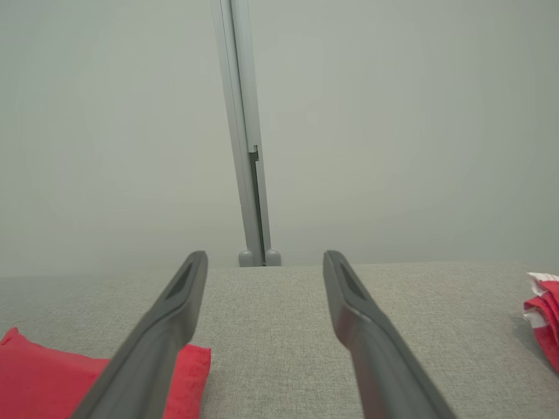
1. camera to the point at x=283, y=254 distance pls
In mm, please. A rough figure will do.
719
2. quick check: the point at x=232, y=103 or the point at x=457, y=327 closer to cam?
point at x=457, y=327
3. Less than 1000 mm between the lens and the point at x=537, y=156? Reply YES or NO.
YES
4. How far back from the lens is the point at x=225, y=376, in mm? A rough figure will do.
215
